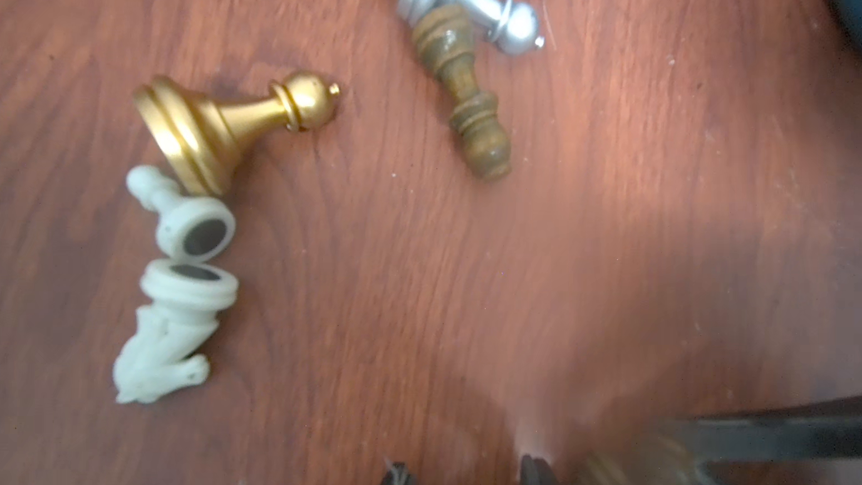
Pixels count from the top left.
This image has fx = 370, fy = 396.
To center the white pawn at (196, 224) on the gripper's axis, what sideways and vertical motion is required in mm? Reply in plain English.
Needs 58 millimetres to the left and 58 millimetres up to point at the white pawn at (196, 224).
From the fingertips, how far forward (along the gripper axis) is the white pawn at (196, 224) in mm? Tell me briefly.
Still 10 millimetres.
